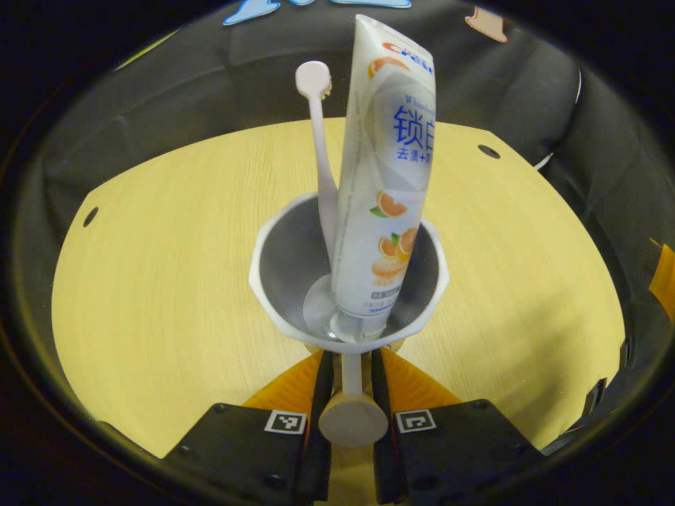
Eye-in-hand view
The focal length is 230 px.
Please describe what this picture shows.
A gripper is positioned at a white, handled cup containing a toothbrush and a tube of toothpaste, above a light wood-grain table with dark material around it.

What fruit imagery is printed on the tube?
The tube is decorated with pictures of orange citrus fruit.

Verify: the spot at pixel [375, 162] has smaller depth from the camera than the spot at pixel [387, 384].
Yep.

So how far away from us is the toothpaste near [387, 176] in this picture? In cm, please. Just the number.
7

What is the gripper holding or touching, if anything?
The handle of the cup

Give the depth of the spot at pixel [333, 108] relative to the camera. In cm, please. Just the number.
38

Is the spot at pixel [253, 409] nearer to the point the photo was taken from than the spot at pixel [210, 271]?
Yep.

